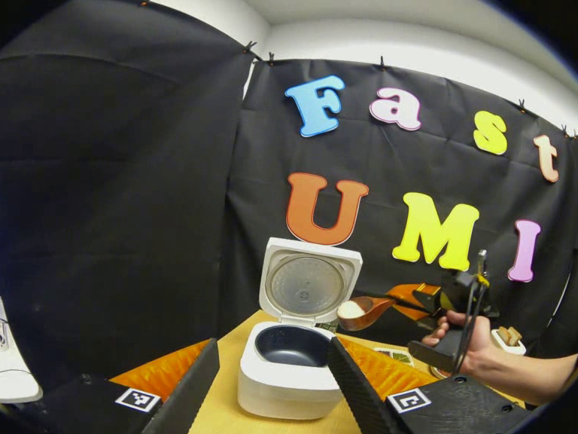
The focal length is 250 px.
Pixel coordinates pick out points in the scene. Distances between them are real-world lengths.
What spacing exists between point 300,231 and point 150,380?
0.83 m

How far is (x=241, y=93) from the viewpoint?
0.94m

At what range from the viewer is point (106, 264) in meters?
0.53

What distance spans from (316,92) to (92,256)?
3.530 ft

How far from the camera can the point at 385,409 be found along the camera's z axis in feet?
0.18

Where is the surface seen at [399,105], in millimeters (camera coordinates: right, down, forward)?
(448, -526, 814)

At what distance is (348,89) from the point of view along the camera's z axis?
87.3 cm

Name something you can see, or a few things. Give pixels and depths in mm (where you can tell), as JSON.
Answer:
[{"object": "small white holder", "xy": [508, 337]}, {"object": "wooden spoon", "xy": [363, 311]}, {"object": "white rice cooker", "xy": [284, 389], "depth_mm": 255}, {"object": "orange mat", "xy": [162, 368], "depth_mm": 83}]

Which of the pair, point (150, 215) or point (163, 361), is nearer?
point (163, 361)

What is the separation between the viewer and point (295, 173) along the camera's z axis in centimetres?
92.9

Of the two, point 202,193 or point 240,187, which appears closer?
point 202,193

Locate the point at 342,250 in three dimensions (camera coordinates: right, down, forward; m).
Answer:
(0.120, 0.083, 0.520)

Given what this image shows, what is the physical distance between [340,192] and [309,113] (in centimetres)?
41.0

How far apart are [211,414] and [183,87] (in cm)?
104.7

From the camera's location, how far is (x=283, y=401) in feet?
0.86

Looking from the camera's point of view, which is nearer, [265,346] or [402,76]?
[265,346]

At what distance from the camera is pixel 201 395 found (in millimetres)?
85

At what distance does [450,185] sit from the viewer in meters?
0.75
